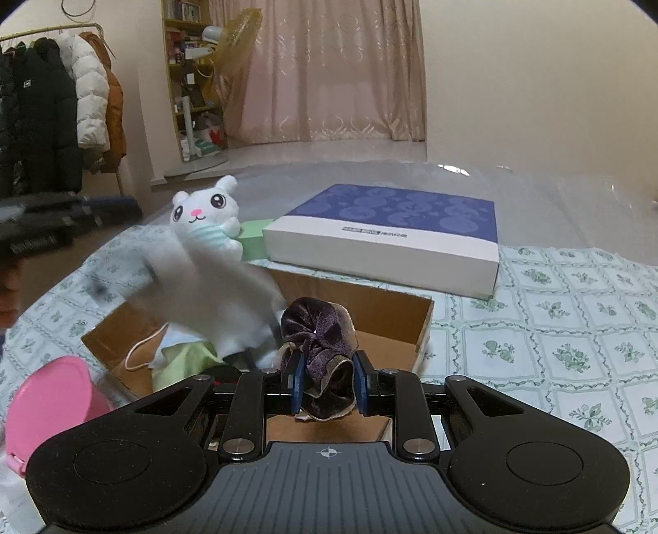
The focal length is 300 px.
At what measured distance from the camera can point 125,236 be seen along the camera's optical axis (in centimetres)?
66.3

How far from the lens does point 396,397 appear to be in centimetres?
7.9

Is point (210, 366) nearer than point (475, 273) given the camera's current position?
Yes

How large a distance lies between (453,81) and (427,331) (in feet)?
3.554

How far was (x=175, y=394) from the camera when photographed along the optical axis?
0.253 feet

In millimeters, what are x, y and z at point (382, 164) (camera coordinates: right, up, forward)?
(193, 431, 1039)

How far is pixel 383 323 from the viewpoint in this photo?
32.6 centimetres

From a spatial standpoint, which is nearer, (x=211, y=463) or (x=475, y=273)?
(x=211, y=463)

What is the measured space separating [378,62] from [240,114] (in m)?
1.015

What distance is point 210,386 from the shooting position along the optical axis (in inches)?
3.29

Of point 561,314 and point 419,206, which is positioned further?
point 419,206

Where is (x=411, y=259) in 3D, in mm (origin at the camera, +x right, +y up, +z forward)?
(107, 32, 391)

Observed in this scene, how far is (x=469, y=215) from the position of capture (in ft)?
1.535

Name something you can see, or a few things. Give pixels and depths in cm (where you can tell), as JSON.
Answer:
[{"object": "patterned sheet", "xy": [555, 329], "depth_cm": 30.1}, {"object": "white plush bunny", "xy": [206, 214], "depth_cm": 45.2}, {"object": "pink container", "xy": [54, 403]}, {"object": "open cardboard box", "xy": [395, 325], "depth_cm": 31.9}, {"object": "dark purple velvet scrunchie", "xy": [321, 329], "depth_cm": 13.9}, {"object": "flat blue-and-white box", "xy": [391, 234], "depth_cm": 42.0}]

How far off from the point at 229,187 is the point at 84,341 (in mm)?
343

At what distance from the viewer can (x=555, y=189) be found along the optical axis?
0.759m

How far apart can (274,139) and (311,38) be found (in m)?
0.766

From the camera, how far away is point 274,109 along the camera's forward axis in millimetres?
1830
